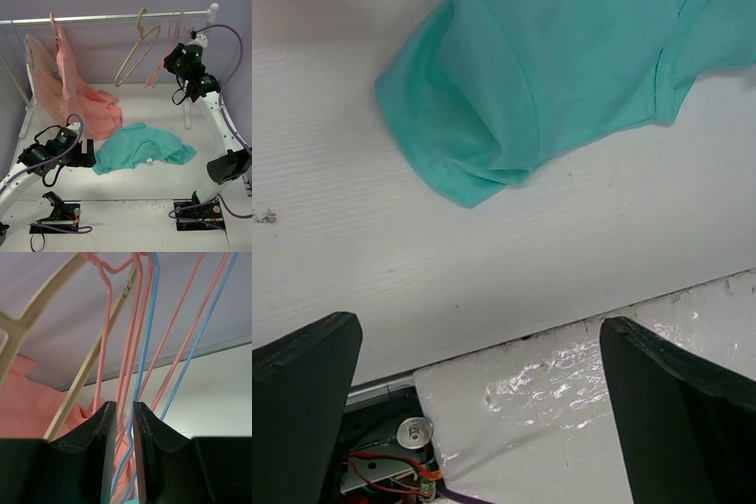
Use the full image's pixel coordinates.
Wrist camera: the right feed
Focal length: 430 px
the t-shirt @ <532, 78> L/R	right
